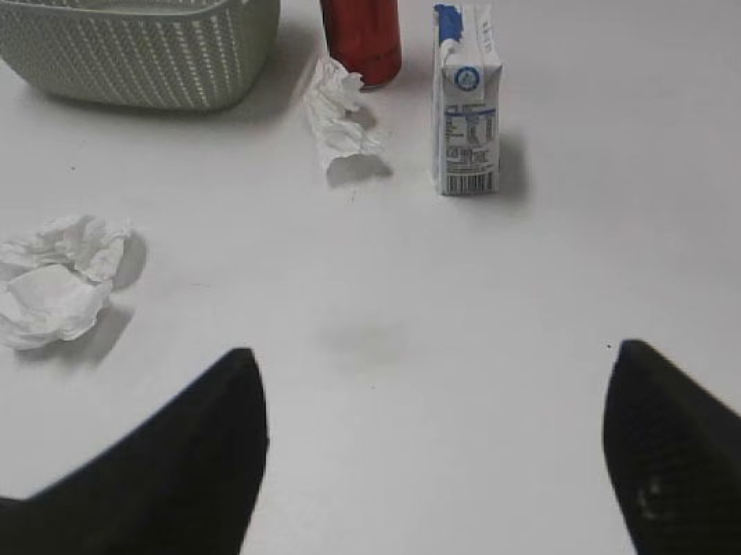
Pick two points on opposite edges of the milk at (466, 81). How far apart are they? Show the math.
Real size ~ 11.9 cm
Opposite edges: (465, 196), (468, 6)
Size in the image = sqrt((468 - 465)**2 + (196 - 6)**2) = 190 px
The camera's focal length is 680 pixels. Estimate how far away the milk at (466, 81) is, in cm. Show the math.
Depth = focal length * real size / size in the image = 680 * 11.9 / 190 = 42.6 cm
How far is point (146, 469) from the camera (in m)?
0.08
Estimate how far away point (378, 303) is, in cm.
40.7
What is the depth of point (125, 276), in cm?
42.1
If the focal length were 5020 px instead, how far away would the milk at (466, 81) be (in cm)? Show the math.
Depth = focal length * real size / size in the image = 5020 * 11.9 / 190 = 314.4 cm
